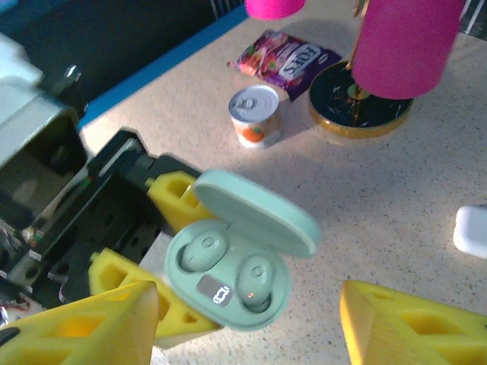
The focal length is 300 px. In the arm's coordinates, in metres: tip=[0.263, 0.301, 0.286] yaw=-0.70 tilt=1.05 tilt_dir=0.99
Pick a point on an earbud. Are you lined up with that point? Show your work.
Earbud: at (202, 254)
Going straight down, the gripper lands at: (267, 316)
Gap right in the image ~ -0.026 m
Gap up in the image ~ 0.024 m
Image right, in the arm's axes = (cos(yaw), sin(yaw)) = (cos(-0.70), sin(-0.70)) = (0.765, -0.644)
Image up, in the arm's axes = (-sin(yaw), cos(yaw)) = (0.644, 0.765)
Move = gap right * image right + gap up * image up = -0.026 * (0.765, -0.644) + 0.024 * (0.644, 0.765) = (-0.004, 0.035) m
New position = tip + move = (0.263, 0.301) + (-0.004, 0.035) = (0.259, 0.336) m
Distance to move = sqrt((-0.004)**2 + 0.035**2) = 0.035 m
Lined up (within 0.02 m)? 0.035 >= 0.02, so no
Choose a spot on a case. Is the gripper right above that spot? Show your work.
Case: at (261, 222)
Going straight down, the gripper lands at: (267, 316)
Gap right in the image ~ 0.002 m
Gap up in the image ~ 0.035 m
Image right, in the arm's axes = (cos(yaw), sin(yaw)) = (cos(-0.70), sin(-0.70)) = (0.765, -0.644)
Image up, in the arm's axes = (-sin(yaw), cos(yaw)) = (0.644, 0.765)
Move = gap right * image right + gap up * image up = 0.002 * (0.765, -0.644) + 0.035 * (0.644, 0.765) = (0.024, 0.025) m
New position = tip + move = (0.263, 0.301) + (0.024, 0.025) = (0.287, 0.326) m
Distance to move = sqrt(0.024**2 + 0.025**2) = 0.035 m
Lined up (within 0.02 m)? 0.035 >= 0.02, so no
